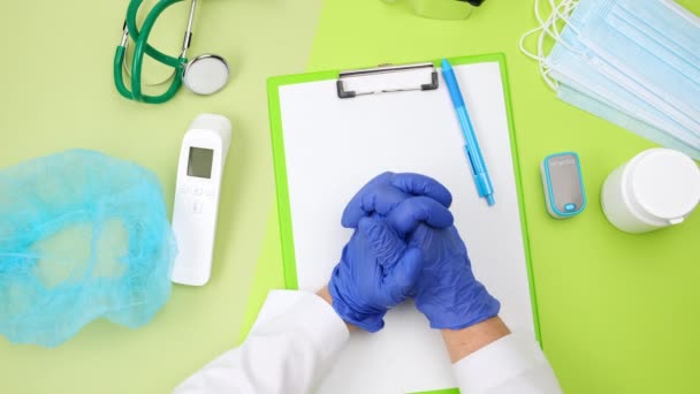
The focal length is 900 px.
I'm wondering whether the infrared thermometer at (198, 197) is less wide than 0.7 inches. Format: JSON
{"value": false}

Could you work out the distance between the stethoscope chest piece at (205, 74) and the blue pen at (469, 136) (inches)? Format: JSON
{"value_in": 10.2}

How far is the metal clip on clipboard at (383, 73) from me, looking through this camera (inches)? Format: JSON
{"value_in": 34.0}

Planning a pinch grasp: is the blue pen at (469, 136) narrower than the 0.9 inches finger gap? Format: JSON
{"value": true}

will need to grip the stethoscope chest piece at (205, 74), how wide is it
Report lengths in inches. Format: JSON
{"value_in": 1.8}

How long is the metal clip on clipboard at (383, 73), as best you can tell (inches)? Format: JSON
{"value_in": 3.8}

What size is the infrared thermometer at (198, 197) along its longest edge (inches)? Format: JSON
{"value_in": 6.3}

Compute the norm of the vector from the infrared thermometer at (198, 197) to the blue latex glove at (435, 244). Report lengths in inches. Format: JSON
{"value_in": 9.0}

